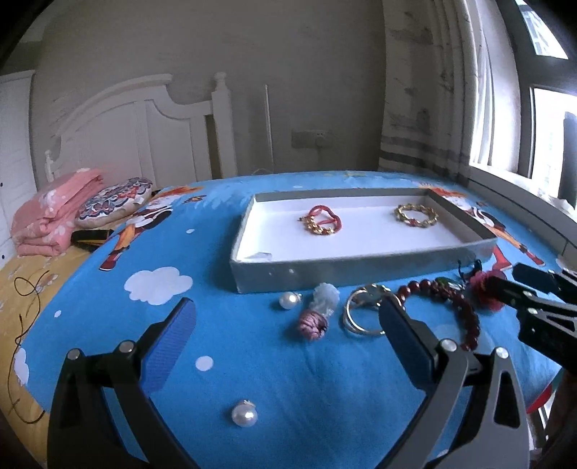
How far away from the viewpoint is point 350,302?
160 mm

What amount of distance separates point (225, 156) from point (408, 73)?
0.84 metres

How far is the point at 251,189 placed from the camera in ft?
1.47

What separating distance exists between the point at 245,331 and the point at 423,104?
0.85 meters

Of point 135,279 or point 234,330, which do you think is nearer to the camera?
point 234,330

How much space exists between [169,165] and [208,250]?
3.019ft

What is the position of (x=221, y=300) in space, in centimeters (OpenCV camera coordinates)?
(-5.7, 5.3, 18.1)

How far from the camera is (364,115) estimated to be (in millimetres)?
873

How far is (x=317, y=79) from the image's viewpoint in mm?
800

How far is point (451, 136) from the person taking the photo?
0.47m

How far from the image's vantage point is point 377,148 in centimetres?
94.9

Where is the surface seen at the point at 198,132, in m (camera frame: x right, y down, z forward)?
(-0.410, -0.485, 0.878)

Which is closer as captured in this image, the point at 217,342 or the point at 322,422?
the point at 322,422

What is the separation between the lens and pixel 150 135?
86.0 cm

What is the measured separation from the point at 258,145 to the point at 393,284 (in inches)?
36.04

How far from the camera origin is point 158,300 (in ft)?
0.59

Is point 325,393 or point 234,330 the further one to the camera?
point 234,330

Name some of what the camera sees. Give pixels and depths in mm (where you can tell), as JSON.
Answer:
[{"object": "pink bead charm", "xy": [313, 325], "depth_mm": 139}, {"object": "white headboard", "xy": [144, 126], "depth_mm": 835}, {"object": "grey tray", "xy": [361, 269], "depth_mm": 177}, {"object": "gold bead bracelet", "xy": [416, 215]}, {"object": "folded pink blanket", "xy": [51, 213]}, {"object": "red rose brooch", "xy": [487, 289]}]
